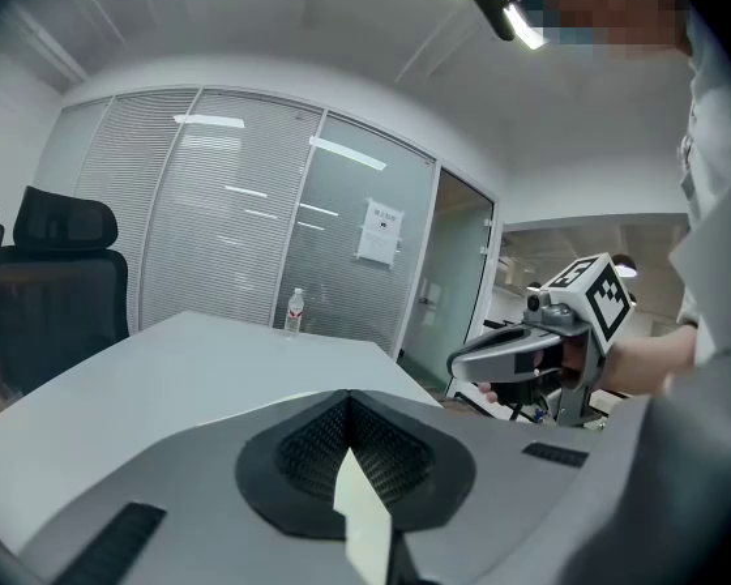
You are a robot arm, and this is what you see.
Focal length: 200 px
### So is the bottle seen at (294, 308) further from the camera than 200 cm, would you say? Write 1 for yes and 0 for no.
0

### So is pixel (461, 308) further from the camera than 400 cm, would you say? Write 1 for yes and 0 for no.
0

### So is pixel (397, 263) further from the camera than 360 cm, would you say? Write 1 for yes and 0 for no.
0

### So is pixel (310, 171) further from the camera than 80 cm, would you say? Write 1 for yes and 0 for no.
1

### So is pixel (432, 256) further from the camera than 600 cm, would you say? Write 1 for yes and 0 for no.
0

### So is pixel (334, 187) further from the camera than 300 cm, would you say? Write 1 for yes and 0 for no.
0

